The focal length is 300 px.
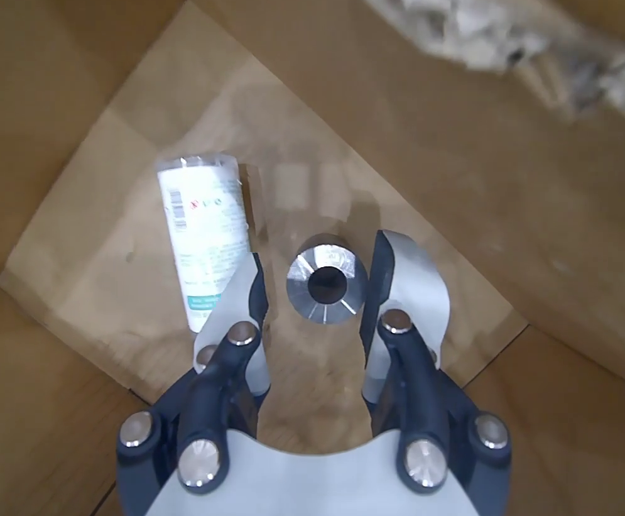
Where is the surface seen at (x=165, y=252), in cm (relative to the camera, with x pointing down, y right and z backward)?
(-0.2, -9.5, -20.2)

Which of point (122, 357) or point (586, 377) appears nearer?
point (586, 377)

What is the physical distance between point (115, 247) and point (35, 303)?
0.071 metres

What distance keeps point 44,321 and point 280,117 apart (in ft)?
0.688

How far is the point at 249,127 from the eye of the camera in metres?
0.182

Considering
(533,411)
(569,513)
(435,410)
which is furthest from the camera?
(533,411)

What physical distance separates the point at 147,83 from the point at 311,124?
0.100 m

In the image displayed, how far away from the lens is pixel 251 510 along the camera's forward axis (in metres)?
0.064

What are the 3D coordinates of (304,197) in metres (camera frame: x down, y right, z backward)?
(-0.036, -0.006, -0.191)

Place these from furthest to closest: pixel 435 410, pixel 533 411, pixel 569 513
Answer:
pixel 533 411 > pixel 569 513 > pixel 435 410

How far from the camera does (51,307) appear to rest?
21.2 centimetres

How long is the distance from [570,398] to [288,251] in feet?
0.586

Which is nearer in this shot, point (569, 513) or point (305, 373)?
point (569, 513)

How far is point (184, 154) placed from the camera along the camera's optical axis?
0.610 ft

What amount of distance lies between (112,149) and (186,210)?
82 millimetres

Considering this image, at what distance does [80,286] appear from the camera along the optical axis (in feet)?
0.685

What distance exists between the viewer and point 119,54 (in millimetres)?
155

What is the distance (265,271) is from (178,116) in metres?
0.109

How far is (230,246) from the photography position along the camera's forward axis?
162 mm

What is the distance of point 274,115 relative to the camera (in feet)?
0.590

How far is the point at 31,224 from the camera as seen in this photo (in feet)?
0.647

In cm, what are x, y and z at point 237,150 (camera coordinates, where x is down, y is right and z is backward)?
(-6.4, -4.7, -18.5)

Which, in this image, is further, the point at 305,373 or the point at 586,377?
the point at 305,373
